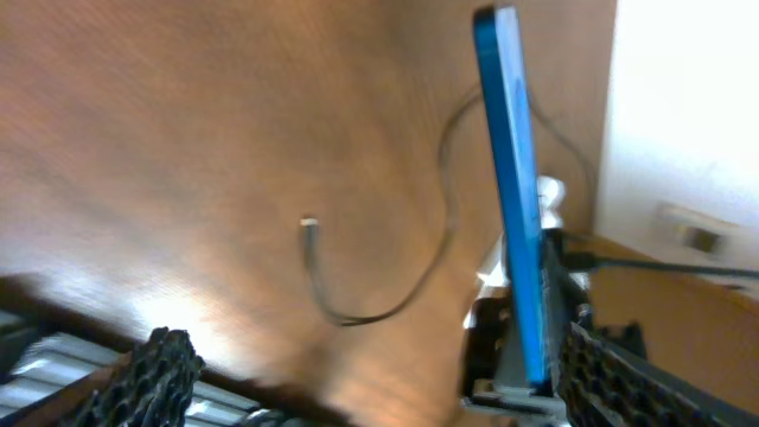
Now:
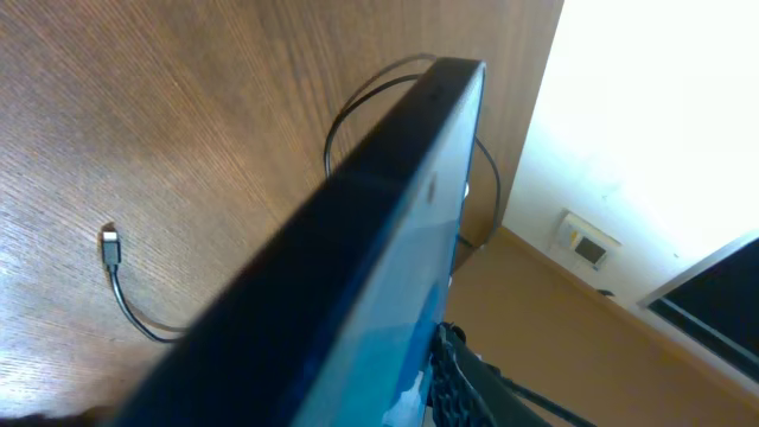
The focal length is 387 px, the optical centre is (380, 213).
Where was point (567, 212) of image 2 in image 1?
[664, 205]
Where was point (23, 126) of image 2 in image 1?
[272, 140]
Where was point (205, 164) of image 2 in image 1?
[363, 166]
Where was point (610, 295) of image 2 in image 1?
[737, 289]
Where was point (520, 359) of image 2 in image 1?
hidden
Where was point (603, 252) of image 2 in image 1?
[716, 237]
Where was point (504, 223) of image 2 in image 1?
[597, 232]
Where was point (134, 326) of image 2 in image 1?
[313, 307]
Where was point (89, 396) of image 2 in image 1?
[283, 370]
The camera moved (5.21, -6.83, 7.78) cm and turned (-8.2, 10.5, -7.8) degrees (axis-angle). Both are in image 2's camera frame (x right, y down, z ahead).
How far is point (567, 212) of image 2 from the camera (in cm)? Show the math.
Same point in image 1: (664, 205)
Lens distortion: small
Without the rotation = (664, 205) rotated by (8.2, -10.5, 7.8) degrees = (570, 183)
Disparity in y = 183 - 212 = -29 px
Pixels from centre = 183 - 213 = -30 px
Depth = (focal length * move down - pixels from centre * move ahead) / disparity = (387 * (-6.83) - (-30) * 7.78) / (-29) = (-2643.21 - (-233.4)) / (-29) = -2409.81 / (-29) = 83.1 cm
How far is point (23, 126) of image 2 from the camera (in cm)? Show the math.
Same point in image 1: (272, 140)
Lens distortion: small
Without the rotation = (272, 140) rotated by (8.2, -10.5, 7.8) degrees = (201, 52)
Disparity in x = 201 - 23 = 178 px
Pixels from centre = 201 - 380 = -179 px
Depth = (focal length * move right - pixels from centre * move ahead) / disparity = (387 * 5.21 - (-179) * 7.78) / 178 = (2016.27 - (-1392.62)) / 178 = 3408.89 / 178 = 19.2 cm
